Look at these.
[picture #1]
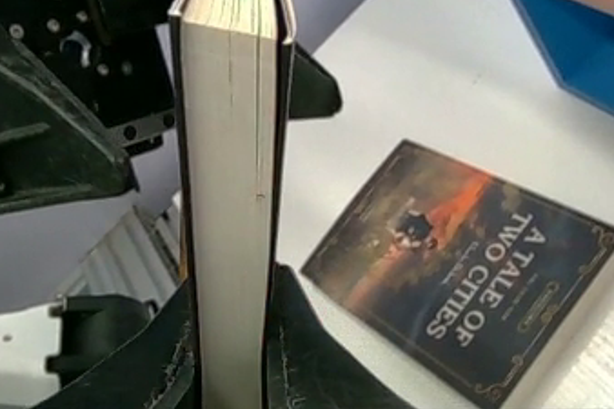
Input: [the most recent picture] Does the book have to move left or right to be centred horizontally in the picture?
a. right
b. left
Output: b. left
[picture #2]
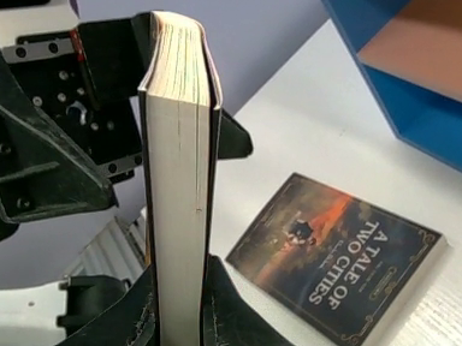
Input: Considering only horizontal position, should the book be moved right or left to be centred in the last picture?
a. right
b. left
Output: b. left
